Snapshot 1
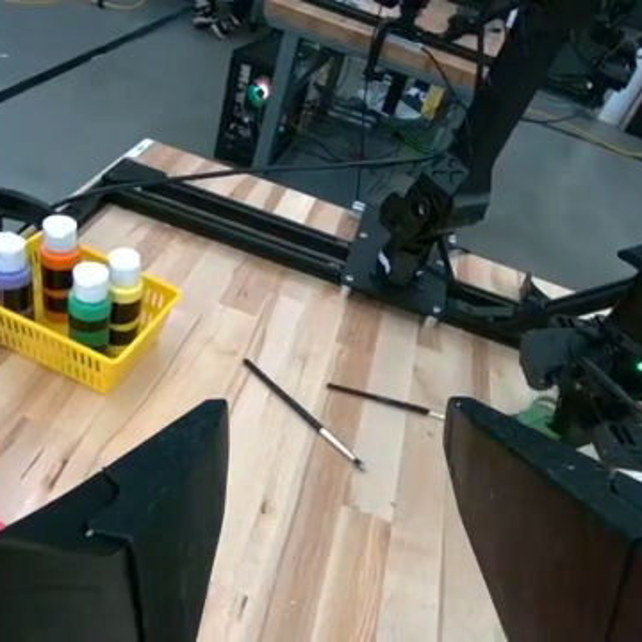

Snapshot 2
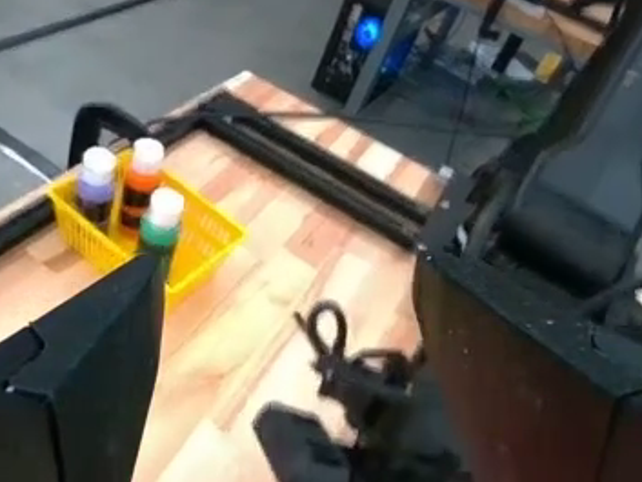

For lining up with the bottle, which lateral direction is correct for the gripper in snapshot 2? left
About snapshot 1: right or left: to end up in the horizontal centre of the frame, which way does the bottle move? right
